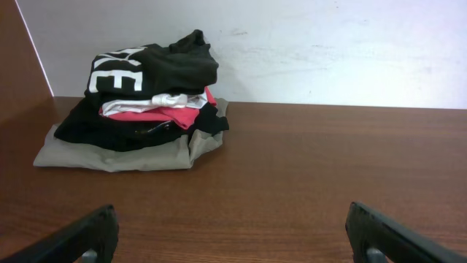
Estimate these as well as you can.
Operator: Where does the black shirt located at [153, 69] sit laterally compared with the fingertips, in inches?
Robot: Left: 5.4 in
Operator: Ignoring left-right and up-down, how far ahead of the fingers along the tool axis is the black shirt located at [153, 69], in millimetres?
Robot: 333 mm
